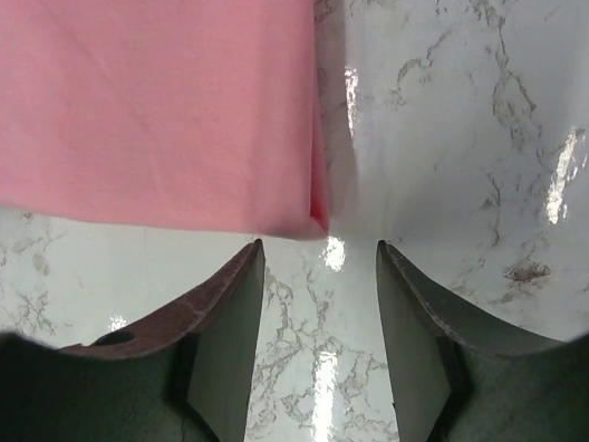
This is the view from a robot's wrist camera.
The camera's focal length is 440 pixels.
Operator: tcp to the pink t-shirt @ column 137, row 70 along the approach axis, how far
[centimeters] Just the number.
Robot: 5.9
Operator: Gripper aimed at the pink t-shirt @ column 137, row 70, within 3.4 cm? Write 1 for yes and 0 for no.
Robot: 0
